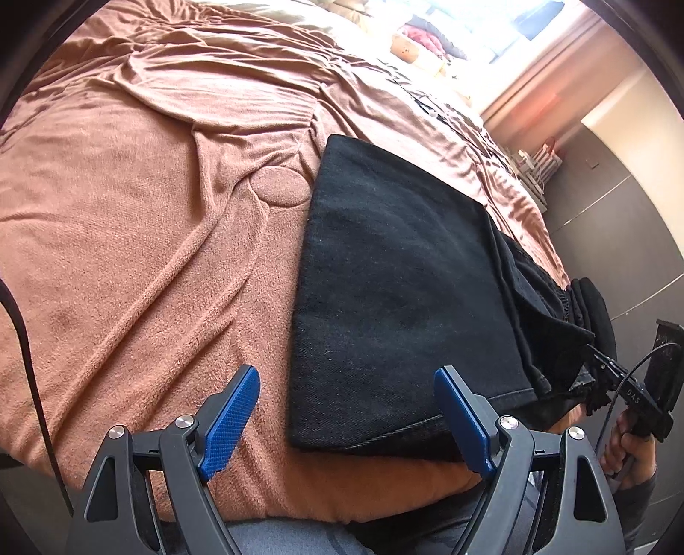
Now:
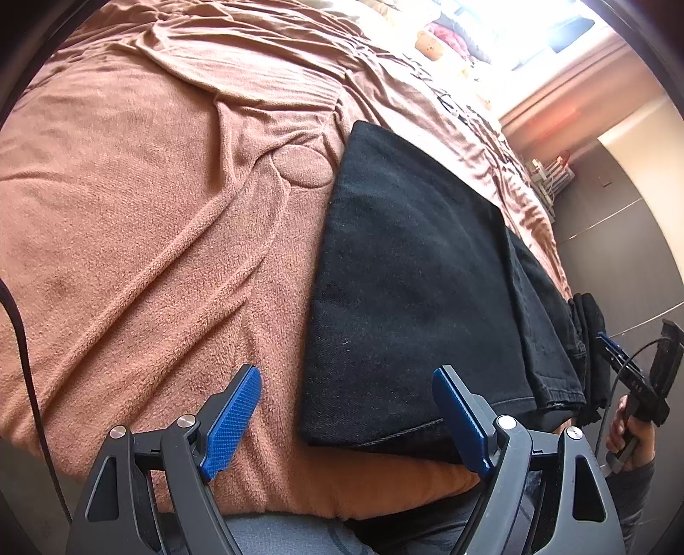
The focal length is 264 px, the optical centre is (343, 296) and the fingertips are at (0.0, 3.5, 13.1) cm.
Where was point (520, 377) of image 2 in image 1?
[517, 370]
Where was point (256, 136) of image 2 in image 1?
[233, 162]
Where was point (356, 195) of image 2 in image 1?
[332, 209]
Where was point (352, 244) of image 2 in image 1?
[330, 258]
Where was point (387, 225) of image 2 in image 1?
[365, 235]
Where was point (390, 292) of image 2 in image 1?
[371, 300]
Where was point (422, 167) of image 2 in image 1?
[400, 172]
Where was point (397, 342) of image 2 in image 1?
[379, 347]
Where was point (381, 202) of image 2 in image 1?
[357, 213]
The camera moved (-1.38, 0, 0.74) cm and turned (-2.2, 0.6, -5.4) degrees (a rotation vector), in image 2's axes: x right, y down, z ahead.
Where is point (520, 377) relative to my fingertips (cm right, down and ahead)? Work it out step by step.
In image 1: (517, 370)
Lens distortion: too large to triangulate
Depth: about 20.6 cm
Right of the camera: about 17.3 cm
Down from the camera: about 7.9 cm
Offset = (right, down, depth) - fingertips = (17.3, 7.9, 20.6) - (0.0, 3.5, 13.1) = (17.3, 4.4, 7.5) cm
Between the fingers? no
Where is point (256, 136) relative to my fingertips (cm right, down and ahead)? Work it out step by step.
In image 1: (233, 162)
Lens distortion: too large to triangulate
Depth: about 17.3 cm
Right of the camera: about -6.8 cm
Down from the camera: about -12.6 cm
Offset = (right, down, depth) - fingertips = (-6.8, -12.6, 17.3) - (0.0, 3.5, 13.1) = (-6.8, -16.1, 4.2) cm
Between the fingers? no
